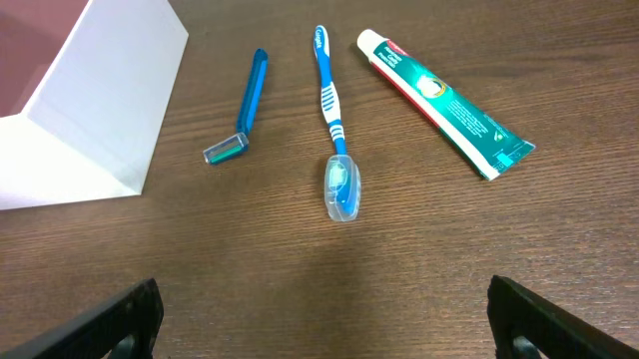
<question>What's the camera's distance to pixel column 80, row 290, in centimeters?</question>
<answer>21.2</answer>
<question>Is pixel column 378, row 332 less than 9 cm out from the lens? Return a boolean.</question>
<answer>False</answer>
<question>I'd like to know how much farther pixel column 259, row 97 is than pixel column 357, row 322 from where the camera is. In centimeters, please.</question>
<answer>9.4</answer>
